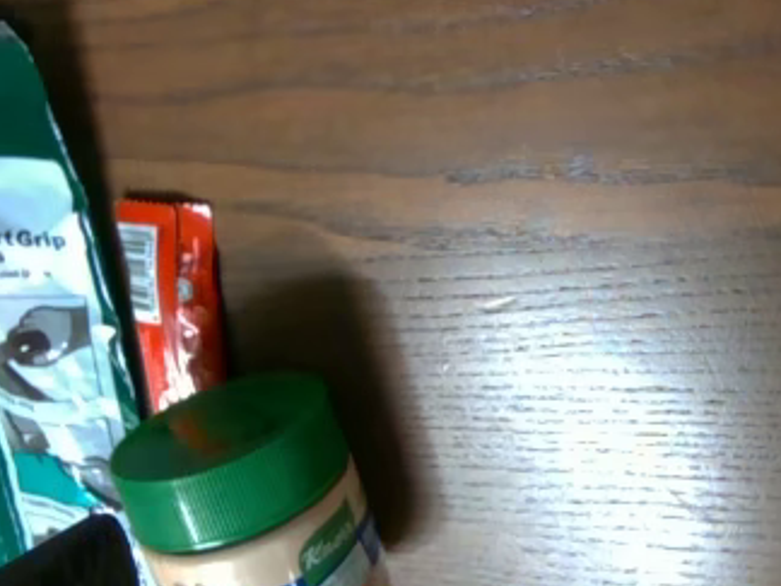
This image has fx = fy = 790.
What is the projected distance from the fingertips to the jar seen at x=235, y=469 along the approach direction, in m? 0.099
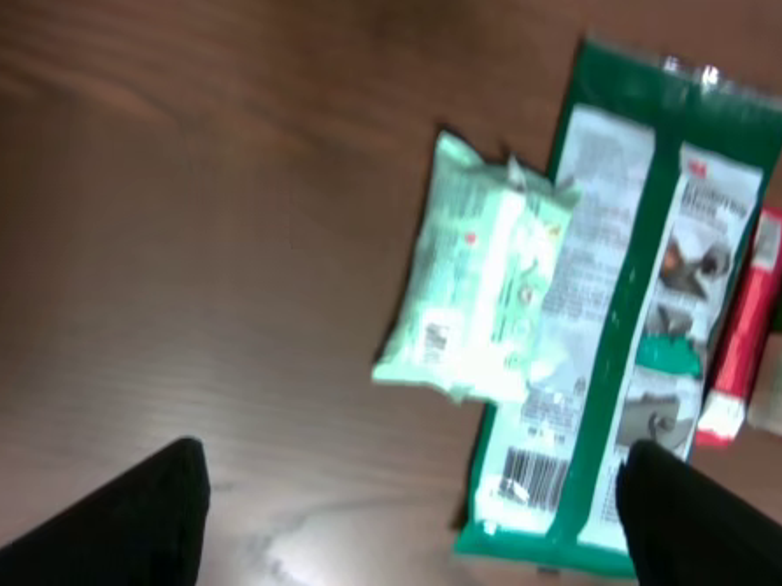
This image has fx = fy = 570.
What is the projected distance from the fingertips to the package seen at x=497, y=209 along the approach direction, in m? 0.203
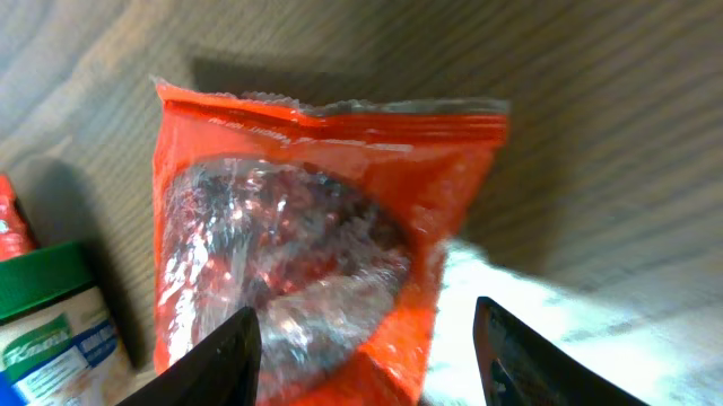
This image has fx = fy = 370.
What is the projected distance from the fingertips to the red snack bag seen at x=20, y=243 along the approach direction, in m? 0.101
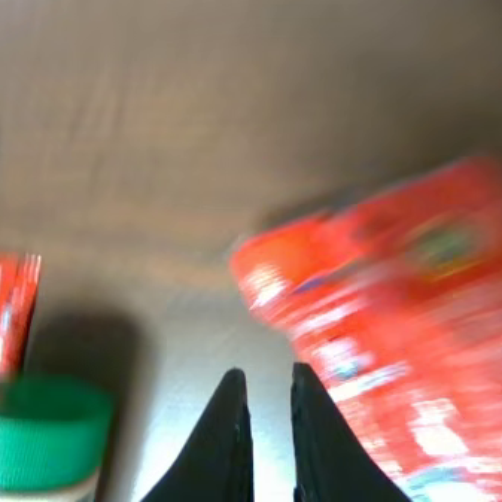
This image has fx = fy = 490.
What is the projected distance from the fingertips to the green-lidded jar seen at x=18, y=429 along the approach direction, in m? 0.049
